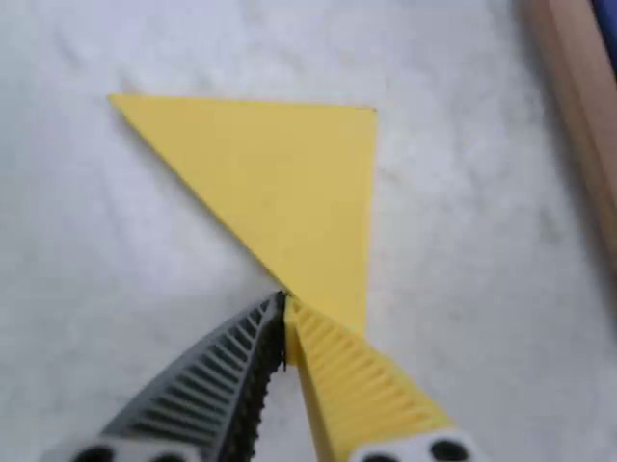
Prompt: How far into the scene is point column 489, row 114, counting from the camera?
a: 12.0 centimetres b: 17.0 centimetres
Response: a: 12.0 centimetres

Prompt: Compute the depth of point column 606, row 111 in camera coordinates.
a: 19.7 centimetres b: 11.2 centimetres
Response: b: 11.2 centimetres

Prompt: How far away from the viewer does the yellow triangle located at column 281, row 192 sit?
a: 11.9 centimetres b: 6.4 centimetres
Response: a: 11.9 centimetres

